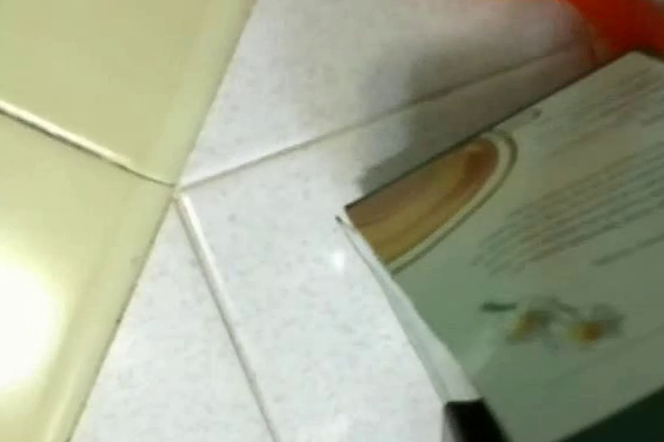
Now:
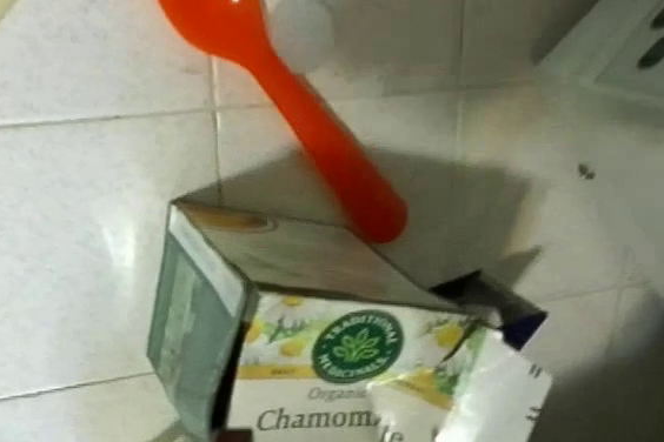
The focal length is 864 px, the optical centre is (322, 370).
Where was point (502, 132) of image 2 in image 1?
out of view
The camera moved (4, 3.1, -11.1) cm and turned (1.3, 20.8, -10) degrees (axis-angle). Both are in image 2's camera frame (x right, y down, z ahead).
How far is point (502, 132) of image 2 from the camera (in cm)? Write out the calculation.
Same point in image 1: out of view, so can't triangulate
Estimated depth ≈ 38.8 cm
